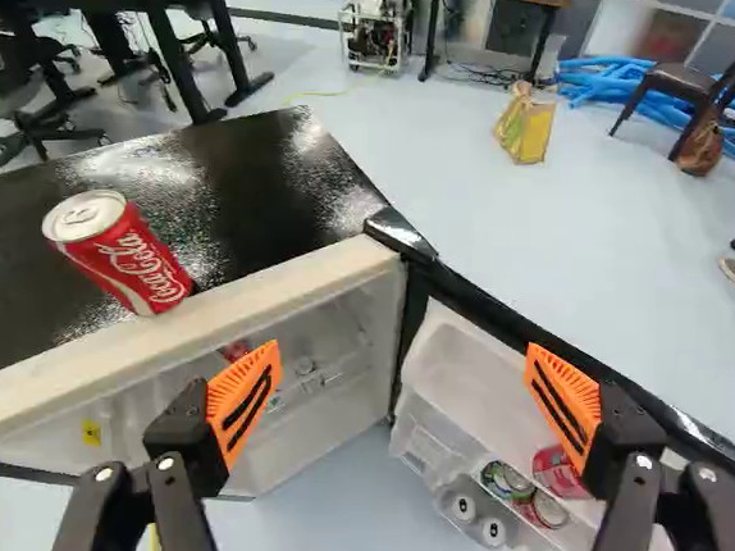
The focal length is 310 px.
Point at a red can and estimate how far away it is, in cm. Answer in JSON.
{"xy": [119, 253], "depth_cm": 24.4}
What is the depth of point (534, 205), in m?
1.726
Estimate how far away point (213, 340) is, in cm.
28.6
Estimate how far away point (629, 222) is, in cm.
170.0
